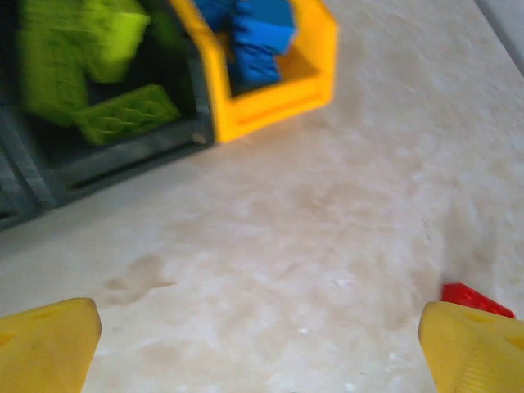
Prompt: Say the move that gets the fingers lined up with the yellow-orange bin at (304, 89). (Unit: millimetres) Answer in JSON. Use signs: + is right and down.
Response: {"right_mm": 39, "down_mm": -36}

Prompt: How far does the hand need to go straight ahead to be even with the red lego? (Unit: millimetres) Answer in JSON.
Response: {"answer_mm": 153}

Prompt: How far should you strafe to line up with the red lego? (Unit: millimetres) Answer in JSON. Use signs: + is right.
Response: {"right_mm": 182}

